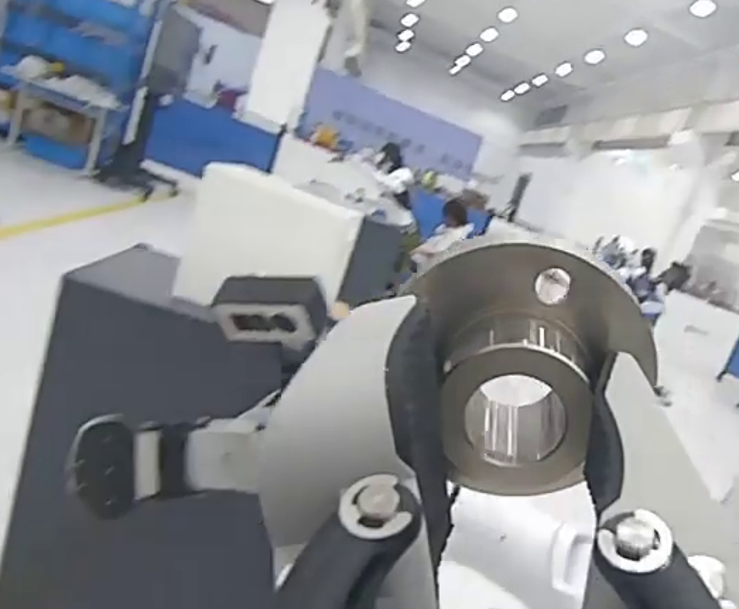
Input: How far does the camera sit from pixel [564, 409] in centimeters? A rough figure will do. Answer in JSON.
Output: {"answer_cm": 13}
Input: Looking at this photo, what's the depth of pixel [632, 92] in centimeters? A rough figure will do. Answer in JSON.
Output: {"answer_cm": 812}
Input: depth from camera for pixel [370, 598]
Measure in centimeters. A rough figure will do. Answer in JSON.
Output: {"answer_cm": 8}
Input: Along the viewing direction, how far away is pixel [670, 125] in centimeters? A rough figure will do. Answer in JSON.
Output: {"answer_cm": 769}
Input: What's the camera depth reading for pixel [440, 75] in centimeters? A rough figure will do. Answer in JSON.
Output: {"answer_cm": 822}
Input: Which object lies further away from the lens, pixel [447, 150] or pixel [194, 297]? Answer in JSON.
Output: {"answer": "pixel [447, 150]"}
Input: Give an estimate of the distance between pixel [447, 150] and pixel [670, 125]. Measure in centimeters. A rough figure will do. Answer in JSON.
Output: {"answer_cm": 269}
